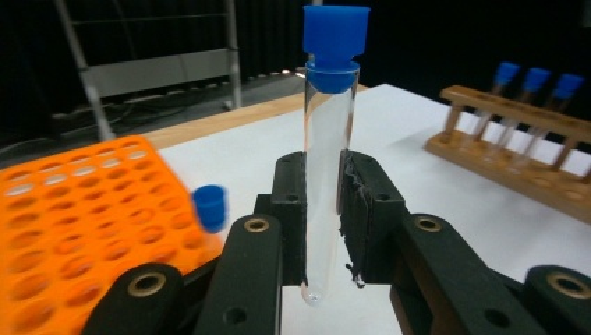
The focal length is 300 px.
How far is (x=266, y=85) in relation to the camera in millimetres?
2314

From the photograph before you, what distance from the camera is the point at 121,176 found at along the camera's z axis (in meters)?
0.27

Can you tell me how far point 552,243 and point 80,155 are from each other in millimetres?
453

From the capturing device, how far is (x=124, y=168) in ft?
0.90

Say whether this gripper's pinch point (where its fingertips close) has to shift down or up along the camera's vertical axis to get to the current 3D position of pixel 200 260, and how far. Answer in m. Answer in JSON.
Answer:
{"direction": "down", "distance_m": 0.052}

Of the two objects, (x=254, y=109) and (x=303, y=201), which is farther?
(x=254, y=109)

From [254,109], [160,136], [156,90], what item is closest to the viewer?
[160,136]

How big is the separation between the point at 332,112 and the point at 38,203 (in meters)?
0.26

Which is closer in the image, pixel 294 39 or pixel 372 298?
pixel 372 298

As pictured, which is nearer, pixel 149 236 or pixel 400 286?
pixel 400 286

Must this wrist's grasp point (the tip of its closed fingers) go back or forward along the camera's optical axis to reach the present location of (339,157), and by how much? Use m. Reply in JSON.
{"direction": "back", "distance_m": 0.035}

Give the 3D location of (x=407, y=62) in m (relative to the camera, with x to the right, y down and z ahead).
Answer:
(0.447, -0.423, 1.203)

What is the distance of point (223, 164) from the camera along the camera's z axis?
367mm

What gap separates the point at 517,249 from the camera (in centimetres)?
27.3

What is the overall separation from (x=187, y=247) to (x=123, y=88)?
160.4cm

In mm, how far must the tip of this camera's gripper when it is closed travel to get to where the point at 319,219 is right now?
25

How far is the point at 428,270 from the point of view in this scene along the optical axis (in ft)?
0.19

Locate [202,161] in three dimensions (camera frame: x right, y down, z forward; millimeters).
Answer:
(-114, -9, 371)

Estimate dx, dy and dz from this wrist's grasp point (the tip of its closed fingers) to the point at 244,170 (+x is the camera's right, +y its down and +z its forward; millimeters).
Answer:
(-70, -4, 244)

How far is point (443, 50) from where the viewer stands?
41.96 inches

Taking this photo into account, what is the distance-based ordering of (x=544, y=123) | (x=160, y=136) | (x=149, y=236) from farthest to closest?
1. (x=160, y=136)
2. (x=544, y=123)
3. (x=149, y=236)

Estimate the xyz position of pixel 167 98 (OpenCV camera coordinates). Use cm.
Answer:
(-86.8, -47.4, 205.2)

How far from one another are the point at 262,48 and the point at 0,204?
2.27 m

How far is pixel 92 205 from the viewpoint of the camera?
9.08 inches

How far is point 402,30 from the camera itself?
117.7cm

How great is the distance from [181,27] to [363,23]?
2069 millimetres

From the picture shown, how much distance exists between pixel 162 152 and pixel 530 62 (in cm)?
101.8
